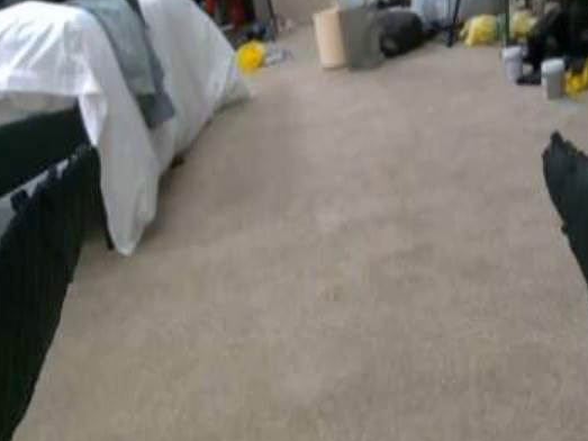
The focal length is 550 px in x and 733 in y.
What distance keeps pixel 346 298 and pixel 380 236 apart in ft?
0.767

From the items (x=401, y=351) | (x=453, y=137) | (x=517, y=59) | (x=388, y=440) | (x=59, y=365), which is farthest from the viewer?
(x=517, y=59)

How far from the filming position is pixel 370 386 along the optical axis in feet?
2.994

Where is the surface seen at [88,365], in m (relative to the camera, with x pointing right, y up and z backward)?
(-0.423, -0.222, -1.135)

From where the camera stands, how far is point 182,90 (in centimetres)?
239.4

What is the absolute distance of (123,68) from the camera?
1.655 m

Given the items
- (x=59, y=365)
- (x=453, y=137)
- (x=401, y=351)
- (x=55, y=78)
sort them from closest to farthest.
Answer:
1. (x=401, y=351)
2. (x=59, y=365)
3. (x=55, y=78)
4. (x=453, y=137)

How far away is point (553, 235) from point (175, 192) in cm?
122.7

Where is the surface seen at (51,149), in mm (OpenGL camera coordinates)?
(-697, 154, -1549)

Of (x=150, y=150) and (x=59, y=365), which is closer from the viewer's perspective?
(x=59, y=365)

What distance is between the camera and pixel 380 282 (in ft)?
3.807

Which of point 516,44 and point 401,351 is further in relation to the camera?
point 516,44

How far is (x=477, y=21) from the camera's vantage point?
2.850m

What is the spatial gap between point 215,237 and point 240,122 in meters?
1.110

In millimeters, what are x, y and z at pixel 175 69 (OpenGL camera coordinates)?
(-524, 505, -2399)

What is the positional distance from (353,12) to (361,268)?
1983 mm

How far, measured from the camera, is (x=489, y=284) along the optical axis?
1071 millimetres

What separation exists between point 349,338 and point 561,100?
4.143 feet

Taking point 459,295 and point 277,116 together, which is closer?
point 459,295

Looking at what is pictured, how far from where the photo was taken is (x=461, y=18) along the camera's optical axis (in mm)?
3310

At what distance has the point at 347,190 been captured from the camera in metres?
1.616

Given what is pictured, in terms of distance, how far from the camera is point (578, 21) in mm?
2130

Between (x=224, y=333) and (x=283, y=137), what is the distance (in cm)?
116.1
